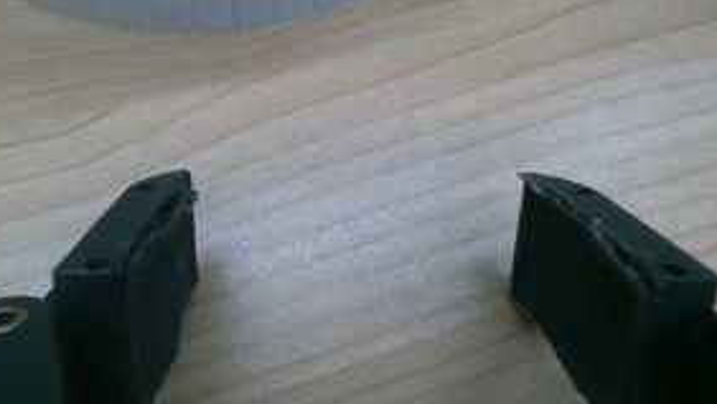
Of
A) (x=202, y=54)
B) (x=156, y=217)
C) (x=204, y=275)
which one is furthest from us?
(x=202, y=54)

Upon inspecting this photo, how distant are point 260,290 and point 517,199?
5.7 centimetres

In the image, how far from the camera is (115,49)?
0.428 ft

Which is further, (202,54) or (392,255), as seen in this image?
(202,54)

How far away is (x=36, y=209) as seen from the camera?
0.357 feet

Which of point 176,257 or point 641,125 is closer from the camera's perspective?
point 176,257

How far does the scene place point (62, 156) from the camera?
0.378 feet

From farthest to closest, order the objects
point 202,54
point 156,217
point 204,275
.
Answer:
1. point 202,54
2. point 204,275
3. point 156,217

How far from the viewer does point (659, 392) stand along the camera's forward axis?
0.237ft

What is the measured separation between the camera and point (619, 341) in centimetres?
7.2

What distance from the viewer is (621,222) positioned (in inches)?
3.07

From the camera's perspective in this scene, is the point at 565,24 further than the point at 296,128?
Yes

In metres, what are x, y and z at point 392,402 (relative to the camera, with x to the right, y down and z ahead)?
(0.006, 0.035, 0.099)

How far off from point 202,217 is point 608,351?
76 millimetres

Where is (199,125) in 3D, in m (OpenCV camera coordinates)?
(-0.036, -0.017, 0.122)

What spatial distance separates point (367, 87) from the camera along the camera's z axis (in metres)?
0.131

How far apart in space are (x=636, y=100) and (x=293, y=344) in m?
0.098

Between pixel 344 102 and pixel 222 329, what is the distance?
0.191 ft

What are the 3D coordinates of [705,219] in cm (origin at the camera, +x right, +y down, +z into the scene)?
(7.1, 0.4, 12.2)

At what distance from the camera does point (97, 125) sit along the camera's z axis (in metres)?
0.120

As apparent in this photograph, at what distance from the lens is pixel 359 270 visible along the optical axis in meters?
0.110
